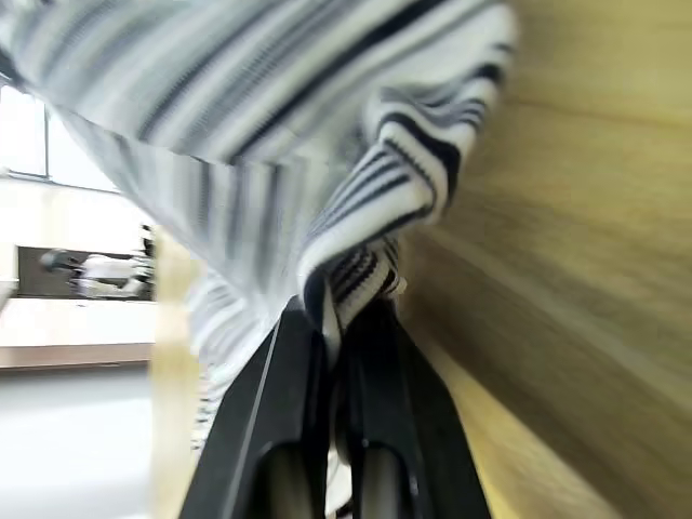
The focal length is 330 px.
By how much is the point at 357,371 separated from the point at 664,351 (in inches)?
2.27

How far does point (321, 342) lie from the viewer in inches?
2.54

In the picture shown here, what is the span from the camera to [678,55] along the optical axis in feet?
0.19

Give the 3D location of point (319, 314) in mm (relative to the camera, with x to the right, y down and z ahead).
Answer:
(-6, 7, 65)

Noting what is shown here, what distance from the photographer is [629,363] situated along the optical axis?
6.4cm

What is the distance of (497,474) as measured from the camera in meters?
0.08

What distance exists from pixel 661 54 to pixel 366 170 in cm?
6.1

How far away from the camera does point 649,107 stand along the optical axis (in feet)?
0.20

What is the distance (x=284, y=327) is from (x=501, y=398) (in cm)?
5.5

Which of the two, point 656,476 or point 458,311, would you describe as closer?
point 656,476

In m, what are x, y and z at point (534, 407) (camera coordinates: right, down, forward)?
(0.042, 0.030, 0.075)

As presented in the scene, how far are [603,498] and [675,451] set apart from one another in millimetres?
18

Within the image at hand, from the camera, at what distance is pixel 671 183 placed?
0.06 metres

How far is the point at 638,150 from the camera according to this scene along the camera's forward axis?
0.06 metres

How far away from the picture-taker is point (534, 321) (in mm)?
74

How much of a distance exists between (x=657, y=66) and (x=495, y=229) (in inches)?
1.65

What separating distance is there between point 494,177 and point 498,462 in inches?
2.70

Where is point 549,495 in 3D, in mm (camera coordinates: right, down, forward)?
(45, 49, 73)

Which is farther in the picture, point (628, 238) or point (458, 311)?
point (458, 311)

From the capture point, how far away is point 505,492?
0.261ft
